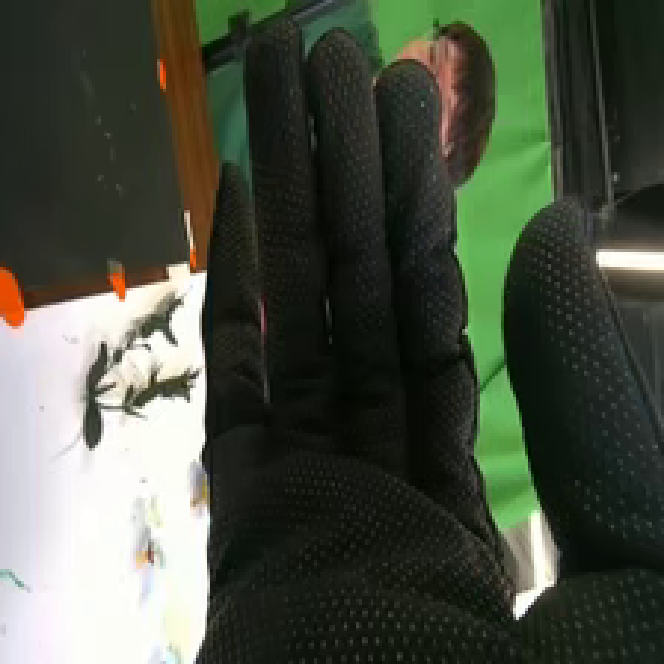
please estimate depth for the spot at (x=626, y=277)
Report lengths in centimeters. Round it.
181 centimeters

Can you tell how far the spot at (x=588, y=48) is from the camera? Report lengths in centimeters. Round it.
213 centimeters

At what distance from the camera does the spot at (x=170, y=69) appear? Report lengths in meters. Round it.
0.39 meters

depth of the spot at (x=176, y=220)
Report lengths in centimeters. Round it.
35 centimeters

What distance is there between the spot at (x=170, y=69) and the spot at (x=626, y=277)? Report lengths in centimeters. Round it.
228 centimeters

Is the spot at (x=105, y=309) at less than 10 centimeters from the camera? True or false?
false

